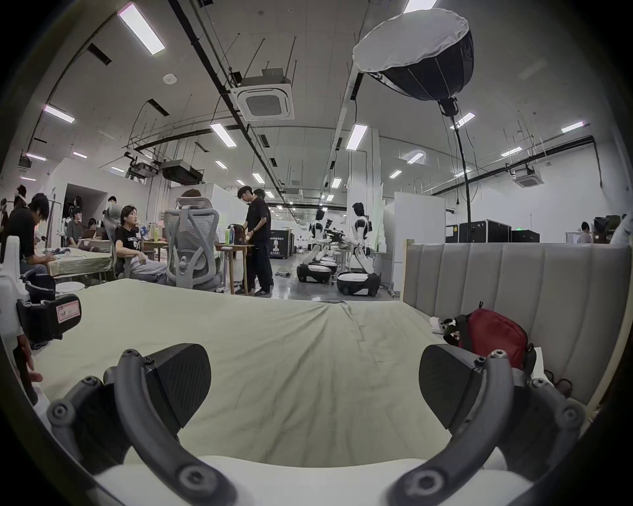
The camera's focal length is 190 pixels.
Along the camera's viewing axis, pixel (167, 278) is 124 centimetres out.
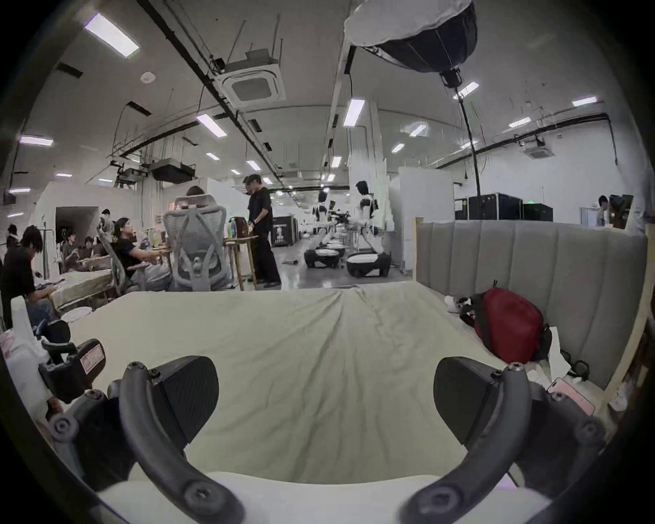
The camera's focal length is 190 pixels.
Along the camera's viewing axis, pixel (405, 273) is 299 centimetres out.
